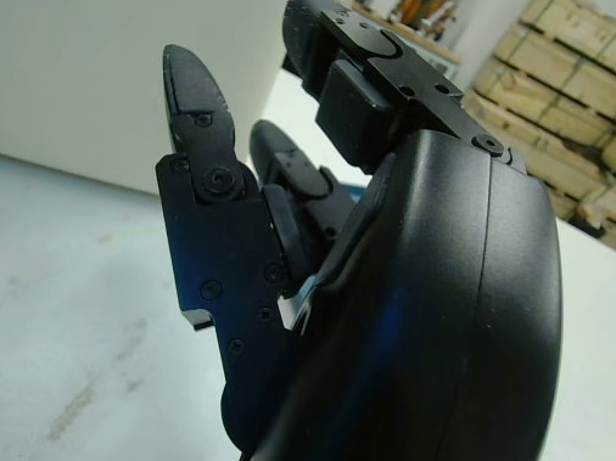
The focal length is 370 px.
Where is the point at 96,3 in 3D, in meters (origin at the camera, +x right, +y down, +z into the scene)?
(-0.105, -0.113, 0.173)

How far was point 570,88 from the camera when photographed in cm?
260.8

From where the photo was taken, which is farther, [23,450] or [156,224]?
[156,224]

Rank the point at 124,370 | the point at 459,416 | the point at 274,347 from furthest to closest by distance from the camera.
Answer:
1. the point at 124,370
2. the point at 274,347
3. the point at 459,416

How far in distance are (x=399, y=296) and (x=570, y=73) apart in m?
3.317

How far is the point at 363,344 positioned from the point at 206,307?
33 mm

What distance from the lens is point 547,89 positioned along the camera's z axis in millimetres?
2629

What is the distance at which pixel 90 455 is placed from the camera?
140mm

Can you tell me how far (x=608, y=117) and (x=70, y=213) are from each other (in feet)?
11.415

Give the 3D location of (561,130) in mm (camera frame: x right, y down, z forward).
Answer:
(1914, -754, 2756)

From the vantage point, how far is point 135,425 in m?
0.153

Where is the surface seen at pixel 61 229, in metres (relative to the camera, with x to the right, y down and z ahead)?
(-0.143, -0.001, 0.208)

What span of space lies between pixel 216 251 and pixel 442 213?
4.4 centimetres

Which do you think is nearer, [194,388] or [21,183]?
[194,388]

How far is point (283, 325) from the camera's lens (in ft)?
0.239

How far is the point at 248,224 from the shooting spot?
77 mm

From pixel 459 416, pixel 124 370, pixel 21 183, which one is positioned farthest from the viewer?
pixel 21 183

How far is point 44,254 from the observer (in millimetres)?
192

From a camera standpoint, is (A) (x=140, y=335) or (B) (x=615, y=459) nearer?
(A) (x=140, y=335)

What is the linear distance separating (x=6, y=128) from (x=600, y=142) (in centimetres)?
356.8

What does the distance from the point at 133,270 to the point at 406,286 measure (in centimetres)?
19.2

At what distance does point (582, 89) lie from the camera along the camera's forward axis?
2.594 metres

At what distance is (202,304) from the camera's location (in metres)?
0.072
